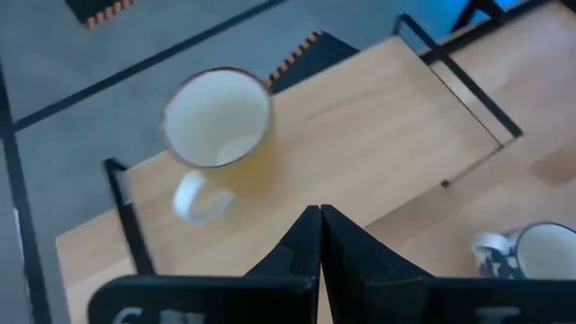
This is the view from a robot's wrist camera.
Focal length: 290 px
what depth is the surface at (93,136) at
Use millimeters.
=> The depth is 1538 millimeters.
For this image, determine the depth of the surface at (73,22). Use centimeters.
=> About 186.2 centimeters from the camera.
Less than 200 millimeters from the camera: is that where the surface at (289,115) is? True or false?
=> False
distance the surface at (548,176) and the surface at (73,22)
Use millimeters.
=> Looks like 2478 millimeters.
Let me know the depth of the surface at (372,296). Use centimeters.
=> That's 5.4 centimeters.
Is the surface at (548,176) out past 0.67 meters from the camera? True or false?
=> False
